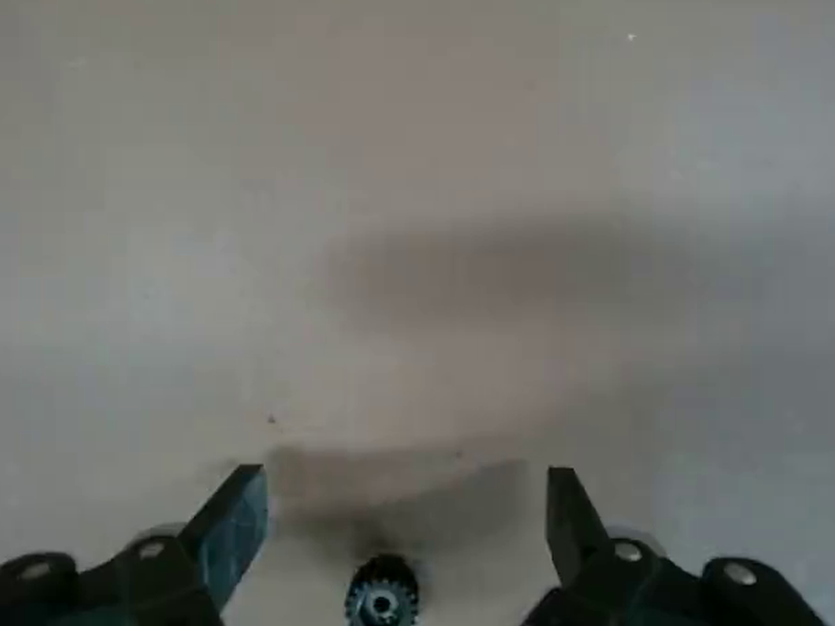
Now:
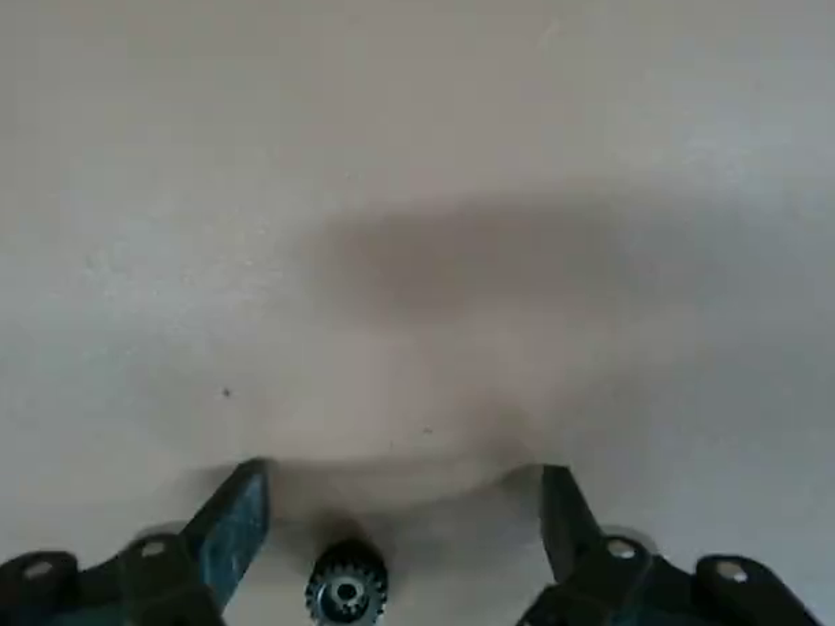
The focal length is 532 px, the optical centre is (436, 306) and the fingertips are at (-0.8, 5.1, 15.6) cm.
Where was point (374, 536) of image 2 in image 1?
[405, 551]
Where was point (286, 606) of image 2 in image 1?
[326, 615]
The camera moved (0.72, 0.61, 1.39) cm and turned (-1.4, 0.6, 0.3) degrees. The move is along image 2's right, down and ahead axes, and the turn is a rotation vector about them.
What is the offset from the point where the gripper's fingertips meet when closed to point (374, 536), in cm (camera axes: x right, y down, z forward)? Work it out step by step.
Match in image 1: (405, 551)
Lens distortion: small
Corrected for the turn = (405, 551) rotated by (1.4, -0.6, -0.3) degrees = (401, 536)
Disparity in x = 401 − 374 = 27 px
Pixels from centre = 401 − 436 = -35 px
Depth = (focal length × move right − pixels from centre × move ahead) ÷ disparity = (532 × 0.72 − (-35) × 1.39) ÷ 27 = (383.04 − (-48.65)) ÷ 27 = 431.69 ÷ 27 = 16.0 cm
Right of the camera = (x − centre x) × depth ÷ focal length = (374 − 436) × 16.0 ÷ 532 = -1.9 cm
Down from the camera = (y − centre y) × depth ÷ focal length = (536 − 306) × 16.0 ÷ 532 = 6.9 cm
Offset = (right, down, depth) − fingertips = (-1.9, 6.9, 16.0) − (-0.8, 5.1, 15.6) = (-1.1, 1.8, 0.4) cm
If I closed now, would that point be between the fingertips? no
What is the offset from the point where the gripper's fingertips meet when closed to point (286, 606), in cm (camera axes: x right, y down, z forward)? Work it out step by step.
Match in image 1: (326, 615)
Lens distortion: small
Corrected for the turn = (326, 615) rotated by (1.4, -0.6, -0.3) degrees = (323, 599)
Disparity in x = 323 − 286 = 37 px
Pixels from centre = 323 − 436 = -113 px
Depth = (focal length × move right − pixels from centre × move ahead) ÷ disparity = (532 × 0.72 − (-113) × 1.39) ÷ 37 = (383.04 − (-157.07)) ÷ 37 = 540.11 ÷ 37 = 14.6 cm
Right of the camera = (x − centre x) × depth ÷ focal length = (286 − 436) × 14.6 ÷ 532 = -4.1 cm
Down from the camera = (y − centre y) × depth ÷ focal length = (606 − 306) × 14.6 ÷ 532 = 8.2 cm
Offset = (right, down, depth) − fingertips = (-4.1, 8.2, 14.6) − (-0.8, 5.1, 15.6) = (-3.3, 3.1, -1.0) cm
If I closed now, would that point be between the fingertips? no
